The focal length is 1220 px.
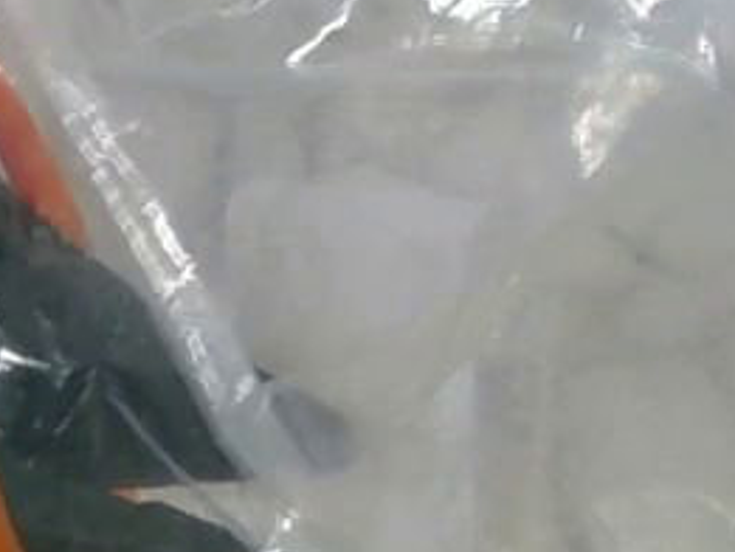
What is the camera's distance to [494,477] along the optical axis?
27.3 cm

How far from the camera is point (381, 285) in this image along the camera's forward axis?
0.28 metres

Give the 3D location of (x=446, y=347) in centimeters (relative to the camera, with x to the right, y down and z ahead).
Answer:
(1.8, 1.7, 27.8)

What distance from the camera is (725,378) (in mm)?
246

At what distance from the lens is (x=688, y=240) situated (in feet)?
0.82

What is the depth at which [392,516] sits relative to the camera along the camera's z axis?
0.28m

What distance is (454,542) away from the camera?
27.3cm

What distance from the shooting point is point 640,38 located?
25.2 centimetres

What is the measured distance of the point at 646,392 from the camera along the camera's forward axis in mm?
258

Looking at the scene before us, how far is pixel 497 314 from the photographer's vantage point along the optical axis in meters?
0.28

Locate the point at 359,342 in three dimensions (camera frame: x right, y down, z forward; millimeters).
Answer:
(-2, 16, 282)
